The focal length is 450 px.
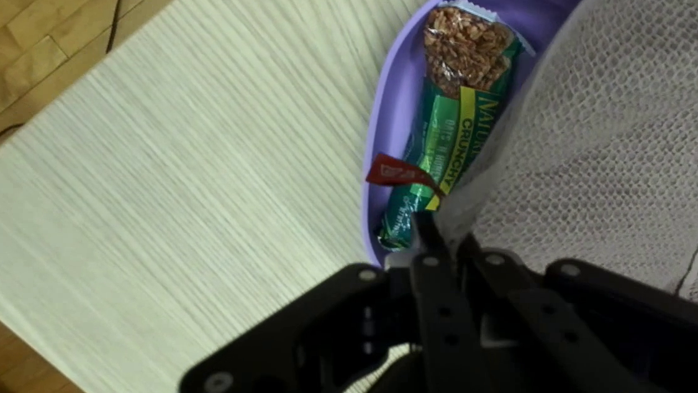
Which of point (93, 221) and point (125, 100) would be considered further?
point (93, 221)

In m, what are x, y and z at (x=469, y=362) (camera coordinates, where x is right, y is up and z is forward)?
(0.021, -0.029, 0.080)

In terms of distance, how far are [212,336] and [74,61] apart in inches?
35.12

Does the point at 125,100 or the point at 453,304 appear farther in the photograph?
the point at 125,100

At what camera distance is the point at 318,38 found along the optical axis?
0.240 m

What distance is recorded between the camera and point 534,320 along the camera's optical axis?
0.092m

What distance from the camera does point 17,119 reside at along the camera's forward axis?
994mm

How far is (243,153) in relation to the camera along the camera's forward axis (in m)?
0.260

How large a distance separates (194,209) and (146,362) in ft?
0.384

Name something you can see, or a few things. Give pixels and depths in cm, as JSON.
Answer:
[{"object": "shallow purple plastic bowl", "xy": [400, 106], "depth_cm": 25.1}, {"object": "pale wood-grain table", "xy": [201, 160], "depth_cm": 26.1}]

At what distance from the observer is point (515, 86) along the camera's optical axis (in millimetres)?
229

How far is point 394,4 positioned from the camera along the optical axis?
23.5 centimetres

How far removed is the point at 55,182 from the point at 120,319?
0.095 metres

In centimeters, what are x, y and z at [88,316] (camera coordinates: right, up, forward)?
(-16.7, -7.7, 29.4)

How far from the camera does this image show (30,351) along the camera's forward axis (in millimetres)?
1151

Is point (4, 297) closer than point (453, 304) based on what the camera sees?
No

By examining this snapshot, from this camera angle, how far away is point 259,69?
0.245 metres
